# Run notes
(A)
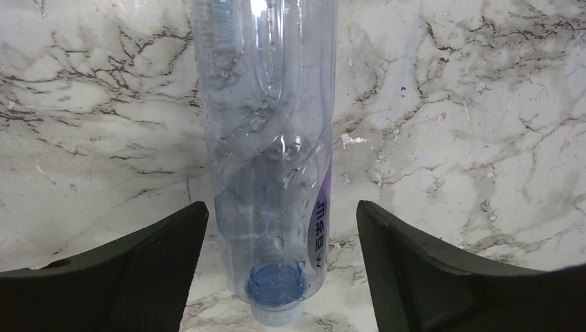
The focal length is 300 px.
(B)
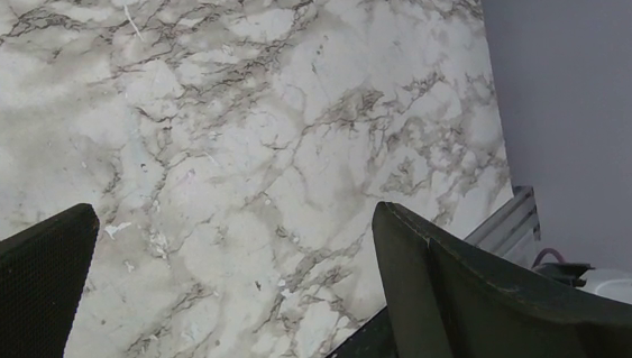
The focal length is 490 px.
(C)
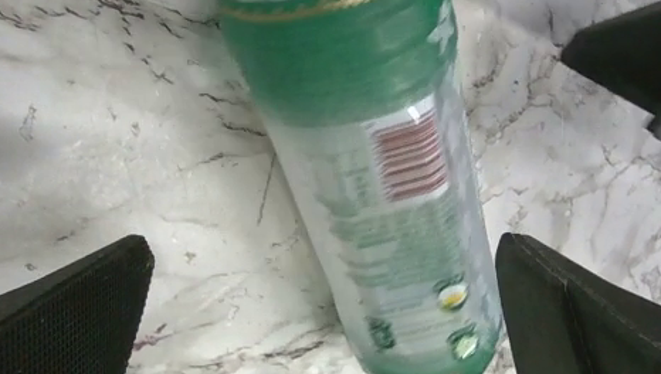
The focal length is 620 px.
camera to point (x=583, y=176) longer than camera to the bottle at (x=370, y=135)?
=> Yes.
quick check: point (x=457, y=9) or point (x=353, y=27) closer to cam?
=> Point (x=353, y=27).
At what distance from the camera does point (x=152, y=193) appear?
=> 20 cm.
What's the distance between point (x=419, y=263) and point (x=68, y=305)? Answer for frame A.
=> 8 cm.
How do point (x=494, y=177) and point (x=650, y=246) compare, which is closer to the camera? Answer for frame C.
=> Point (x=494, y=177).
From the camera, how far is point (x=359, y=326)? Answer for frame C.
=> 22 cm.
